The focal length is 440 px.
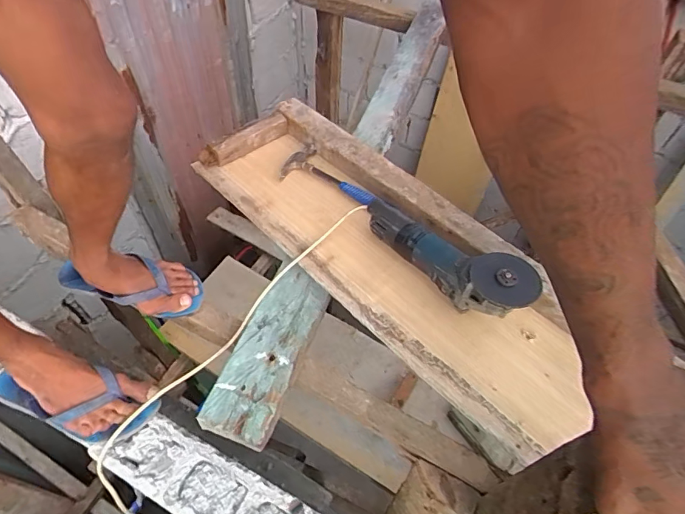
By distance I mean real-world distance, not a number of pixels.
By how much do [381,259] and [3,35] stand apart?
0.562 meters

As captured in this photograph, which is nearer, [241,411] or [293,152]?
[241,411]

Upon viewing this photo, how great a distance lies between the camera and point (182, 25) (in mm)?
1698

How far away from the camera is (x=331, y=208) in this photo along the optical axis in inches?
32.45

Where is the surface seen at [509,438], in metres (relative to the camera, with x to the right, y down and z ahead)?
(0.220, 0.239, 0.585)

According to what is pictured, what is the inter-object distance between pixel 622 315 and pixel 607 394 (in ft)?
0.179

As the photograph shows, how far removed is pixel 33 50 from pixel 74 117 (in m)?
0.056

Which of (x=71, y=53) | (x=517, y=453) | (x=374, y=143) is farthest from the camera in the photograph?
(x=374, y=143)

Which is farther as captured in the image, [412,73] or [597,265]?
[412,73]

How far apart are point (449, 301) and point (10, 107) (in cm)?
137.7

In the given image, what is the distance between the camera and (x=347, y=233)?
0.789m

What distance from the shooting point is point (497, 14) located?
172mm

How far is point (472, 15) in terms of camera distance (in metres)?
0.180

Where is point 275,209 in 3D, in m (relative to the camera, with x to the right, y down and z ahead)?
(-0.123, -0.087, 0.813)

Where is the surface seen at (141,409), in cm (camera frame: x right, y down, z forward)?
(-30.9, 23.3, 68.1)

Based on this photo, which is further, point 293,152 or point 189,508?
point 293,152

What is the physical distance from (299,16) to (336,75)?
98.9cm

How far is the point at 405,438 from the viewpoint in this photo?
64.2 cm

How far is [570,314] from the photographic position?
24.5 centimetres

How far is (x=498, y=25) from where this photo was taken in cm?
17.3

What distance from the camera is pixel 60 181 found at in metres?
0.508

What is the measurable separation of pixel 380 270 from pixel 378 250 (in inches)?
2.18

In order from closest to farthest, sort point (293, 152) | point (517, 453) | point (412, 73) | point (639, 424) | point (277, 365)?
1. point (639, 424)
2. point (517, 453)
3. point (277, 365)
4. point (293, 152)
5. point (412, 73)
